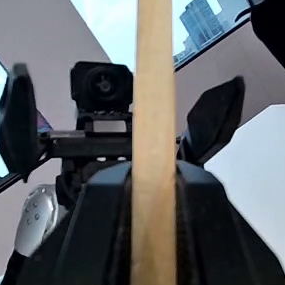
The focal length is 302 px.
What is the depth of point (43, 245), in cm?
6.7
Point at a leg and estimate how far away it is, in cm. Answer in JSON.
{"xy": [154, 58], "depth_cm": 9.4}
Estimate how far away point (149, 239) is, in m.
0.08
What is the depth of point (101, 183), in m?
0.08
